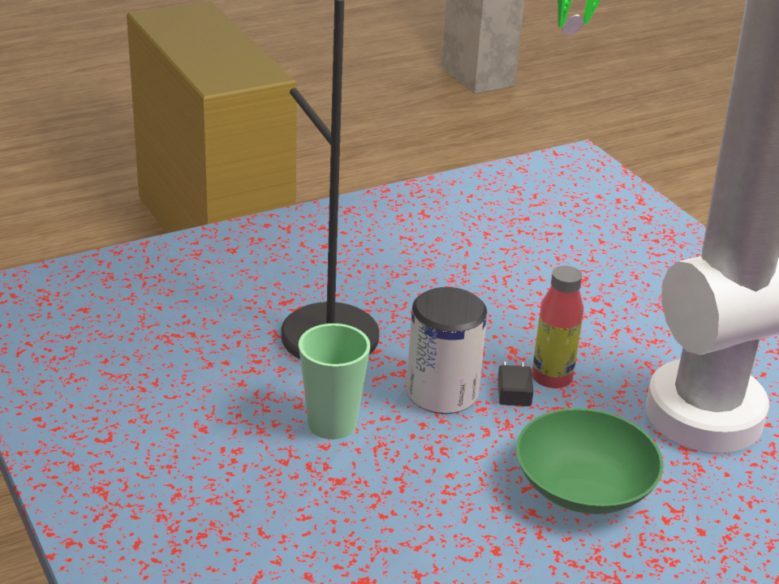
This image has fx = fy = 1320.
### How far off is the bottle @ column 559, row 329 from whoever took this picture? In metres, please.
Around 1.33 meters.

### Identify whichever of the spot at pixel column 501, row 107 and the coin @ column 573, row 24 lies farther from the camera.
The spot at pixel column 501, row 107.

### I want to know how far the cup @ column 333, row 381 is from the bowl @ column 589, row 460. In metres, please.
Around 0.26 meters.

